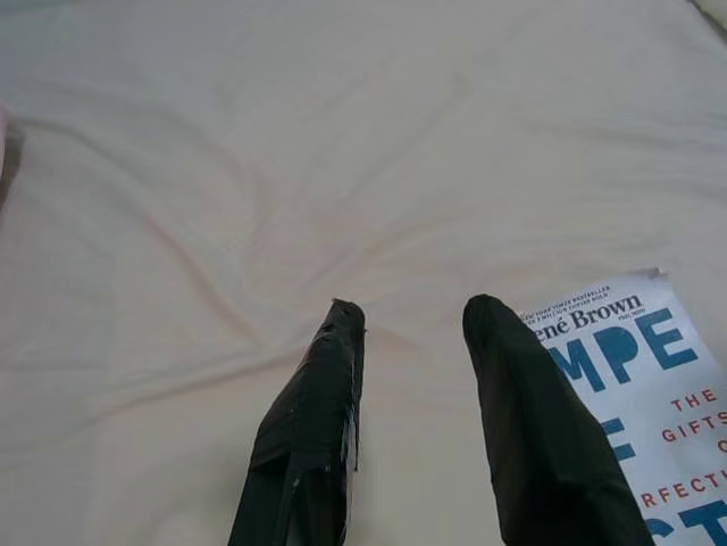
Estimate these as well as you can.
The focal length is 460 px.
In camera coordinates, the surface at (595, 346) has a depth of 0.341 meters.
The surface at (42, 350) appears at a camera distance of 0.409 meters.
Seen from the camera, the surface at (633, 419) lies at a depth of 0.313 meters.
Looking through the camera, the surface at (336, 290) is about 0.409 meters away.
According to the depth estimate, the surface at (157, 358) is 0.393 meters from the camera.
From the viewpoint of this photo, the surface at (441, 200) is 0.449 meters away.
